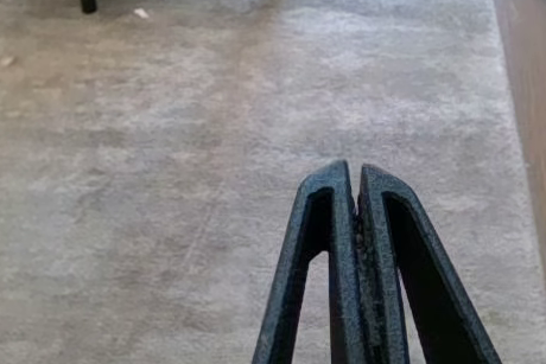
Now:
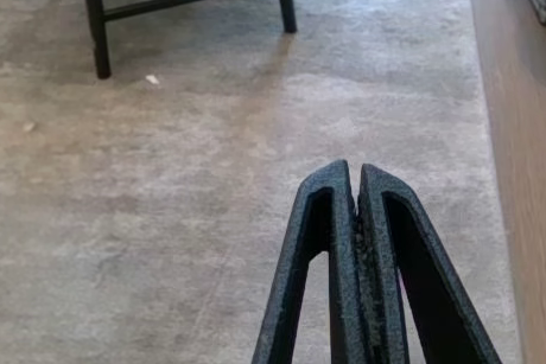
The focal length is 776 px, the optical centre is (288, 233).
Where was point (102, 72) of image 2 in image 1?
[87, 7]
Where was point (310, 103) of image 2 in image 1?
[311, 36]
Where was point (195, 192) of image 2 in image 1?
[186, 125]
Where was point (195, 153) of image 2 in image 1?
[186, 86]
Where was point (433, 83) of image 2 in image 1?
[444, 17]
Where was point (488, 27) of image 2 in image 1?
out of view
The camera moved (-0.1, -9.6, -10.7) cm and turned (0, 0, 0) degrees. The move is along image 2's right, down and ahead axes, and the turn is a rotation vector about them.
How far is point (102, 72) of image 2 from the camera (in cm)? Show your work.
Match in image 1: (87, 7)
Lens distortion: small
Corrected for the turn = (87, 7) rotated by (0, 0, 0) degrees = (87, 7)
Shift in y = 7 - 72 = -65 px
Pixels from centre = 7 - 233 = -226 px
Depth = (focal length × move down - pixels from centre × move ahead) / shift = (776 × (-9.6) - (-226) × (-10.7)) / (-65) = (-7449.6 - 2418.2) / (-65) = -9867.8 / (-65) = 151.8 cm
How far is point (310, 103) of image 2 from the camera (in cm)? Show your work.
Match in image 1: (311, 36)
Lens distortion: small
Corrected for the turn = (311, 36) rotated by (0, 0, 0) degrees = (311, 36)
Shift in y = 36 - 103 = -67 px
Pixels from centre = 36 - 233 = -197 px
Depth = (focal length × move down - pixels from centre × move ahead) / shift = (776 × (-9.6) - (-197) × (-10.7)) / (-67) = (-7449.6 - 2107.9) / (-67) = -9557.5 / (-67) = 142.6 cm
